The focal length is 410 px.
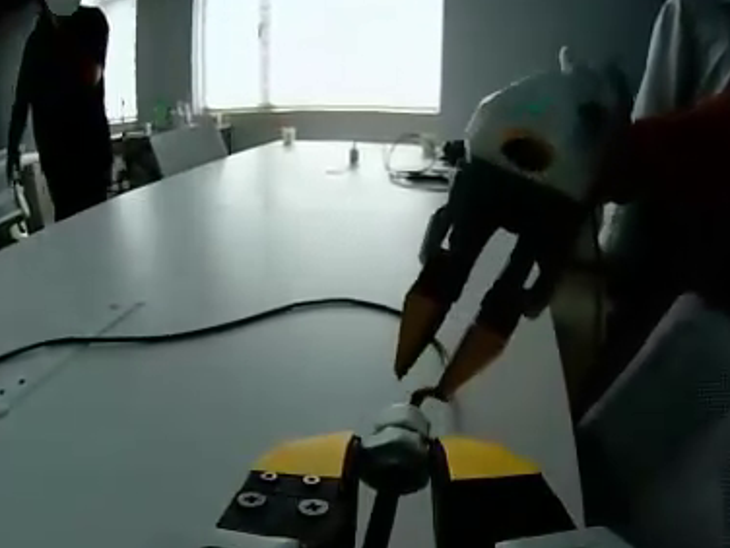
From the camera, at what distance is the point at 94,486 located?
0.264 m

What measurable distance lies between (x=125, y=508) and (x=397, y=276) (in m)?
0.494

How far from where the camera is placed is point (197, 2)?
243.7 centimetres

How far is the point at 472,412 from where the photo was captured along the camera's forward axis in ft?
1.212

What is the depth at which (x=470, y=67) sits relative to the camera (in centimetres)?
205.4

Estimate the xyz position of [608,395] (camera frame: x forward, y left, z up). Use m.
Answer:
(0.316, -0.219, -0.114)

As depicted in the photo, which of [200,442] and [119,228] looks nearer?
[200,442]

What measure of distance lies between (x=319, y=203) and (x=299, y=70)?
1877 millimetres

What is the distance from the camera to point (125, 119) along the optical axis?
3.114m

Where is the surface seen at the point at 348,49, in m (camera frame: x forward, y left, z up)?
(2.302, 0.122, 1.395)

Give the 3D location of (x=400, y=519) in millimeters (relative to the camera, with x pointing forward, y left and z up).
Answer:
(268, -24, -184)

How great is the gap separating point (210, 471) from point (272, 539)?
11.32 inches

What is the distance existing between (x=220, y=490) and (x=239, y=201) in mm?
862

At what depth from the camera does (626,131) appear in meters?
0.170

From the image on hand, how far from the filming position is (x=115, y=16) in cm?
275.5

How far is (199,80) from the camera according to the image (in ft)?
8.875

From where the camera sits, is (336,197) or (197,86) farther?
(197,86)

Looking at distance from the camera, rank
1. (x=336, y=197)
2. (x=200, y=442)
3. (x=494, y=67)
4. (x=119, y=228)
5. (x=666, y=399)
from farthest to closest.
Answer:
(x=494, y=67), (x=336, y=197), (x=119, y=228), (x=200, y=442), (x=666, y=399)

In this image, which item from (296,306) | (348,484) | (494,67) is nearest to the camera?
(348,484)

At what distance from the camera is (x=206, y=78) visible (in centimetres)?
271.2

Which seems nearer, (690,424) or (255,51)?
(690,424)

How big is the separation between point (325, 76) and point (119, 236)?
6.638 feet

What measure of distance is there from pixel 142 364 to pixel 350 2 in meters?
2.502
